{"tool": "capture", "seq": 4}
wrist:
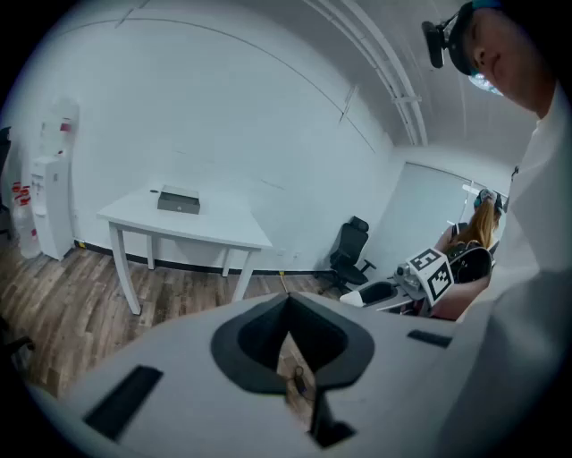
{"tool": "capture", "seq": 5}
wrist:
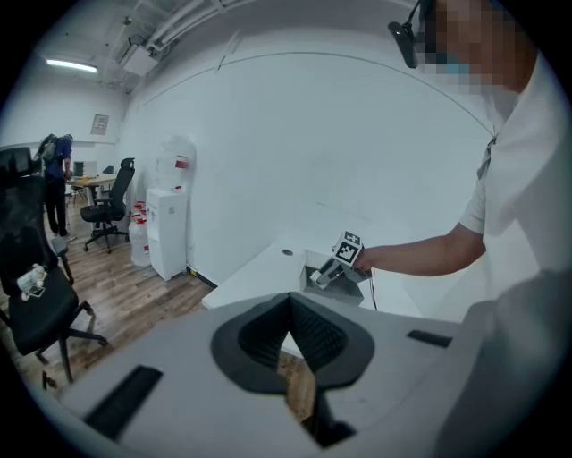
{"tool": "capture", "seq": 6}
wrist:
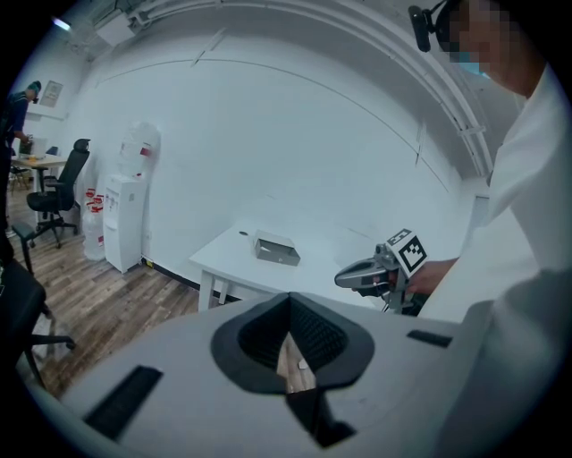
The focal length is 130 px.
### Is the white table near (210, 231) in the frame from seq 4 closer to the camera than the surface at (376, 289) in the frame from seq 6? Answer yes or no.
No

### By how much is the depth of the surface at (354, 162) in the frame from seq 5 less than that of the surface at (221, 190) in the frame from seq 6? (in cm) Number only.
29

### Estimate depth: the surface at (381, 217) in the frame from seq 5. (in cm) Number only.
66

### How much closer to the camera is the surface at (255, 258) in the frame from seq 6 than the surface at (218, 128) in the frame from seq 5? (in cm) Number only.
18

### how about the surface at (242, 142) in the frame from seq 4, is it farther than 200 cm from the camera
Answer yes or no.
No

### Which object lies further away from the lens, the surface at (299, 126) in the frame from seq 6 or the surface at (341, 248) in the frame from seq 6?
surface at (341, 248) in the frame from seq 6

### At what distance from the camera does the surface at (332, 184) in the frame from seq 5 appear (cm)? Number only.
70

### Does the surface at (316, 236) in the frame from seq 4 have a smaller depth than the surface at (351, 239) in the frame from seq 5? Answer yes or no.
No

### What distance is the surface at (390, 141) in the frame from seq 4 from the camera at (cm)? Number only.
174

